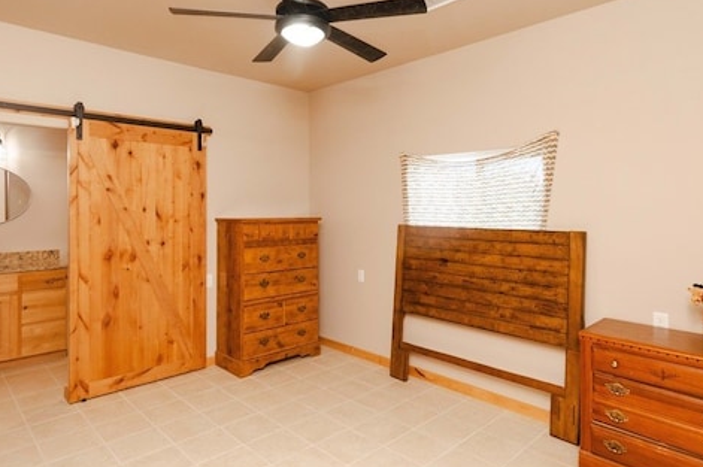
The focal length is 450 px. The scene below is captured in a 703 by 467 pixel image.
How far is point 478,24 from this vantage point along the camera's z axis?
326 centimetres

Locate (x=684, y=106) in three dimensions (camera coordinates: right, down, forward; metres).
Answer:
(1.94, -0.74, 2.68)

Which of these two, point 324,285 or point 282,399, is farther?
point 324,285

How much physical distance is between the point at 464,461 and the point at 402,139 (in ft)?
8.73

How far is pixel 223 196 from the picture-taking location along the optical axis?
4411 millimetres

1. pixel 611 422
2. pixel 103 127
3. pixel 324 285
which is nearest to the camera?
pixel 611 422

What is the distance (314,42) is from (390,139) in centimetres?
205

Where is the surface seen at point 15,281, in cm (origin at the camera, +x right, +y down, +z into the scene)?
(-314, 45, 416)

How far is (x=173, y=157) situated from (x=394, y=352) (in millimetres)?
2648

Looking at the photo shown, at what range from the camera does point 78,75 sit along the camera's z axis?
11.6ft

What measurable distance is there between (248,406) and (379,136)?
8.73 ft

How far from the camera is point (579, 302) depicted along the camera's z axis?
3031 millimetres

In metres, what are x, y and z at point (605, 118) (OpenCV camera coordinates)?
(1.65, -0.75, 2.98)

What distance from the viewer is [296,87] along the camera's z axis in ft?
16.1

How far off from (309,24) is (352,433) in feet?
8.30

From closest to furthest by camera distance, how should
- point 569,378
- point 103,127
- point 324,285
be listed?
point 569,378, point 103,127, point 324,285

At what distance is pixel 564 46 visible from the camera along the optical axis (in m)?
3.14

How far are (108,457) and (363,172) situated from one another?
3.12 m

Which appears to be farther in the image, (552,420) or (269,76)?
(269,76)

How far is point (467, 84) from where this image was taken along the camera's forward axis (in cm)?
369

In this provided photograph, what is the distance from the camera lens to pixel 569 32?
312 cm

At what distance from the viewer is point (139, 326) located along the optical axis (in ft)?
12.6

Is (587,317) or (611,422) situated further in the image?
(587,317)
